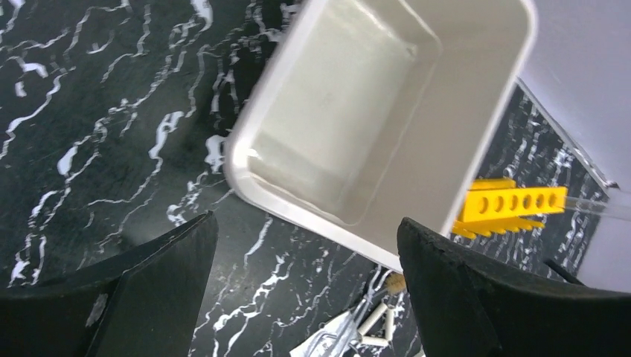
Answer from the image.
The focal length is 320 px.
<question>Of pixel (65, 24) and pixel (433, 285), which one is farther from the camera?</question>
<answer>pixel (65, 24)</answer>
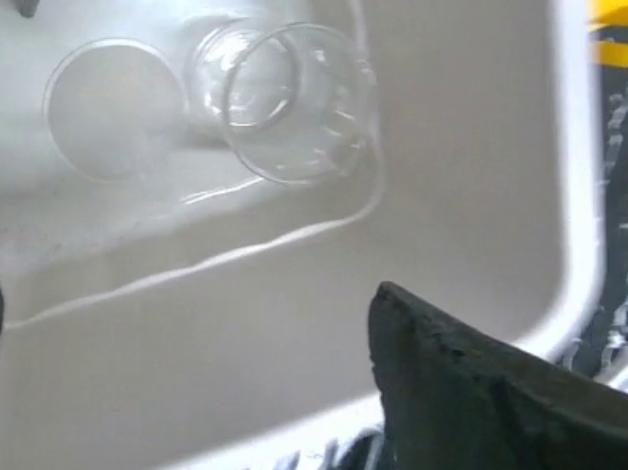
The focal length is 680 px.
<question>Of pixel (85, 90) and pixel (419, 25), which one is farther from the camera?</question>
<answer>pixel (85, 90)</answer>
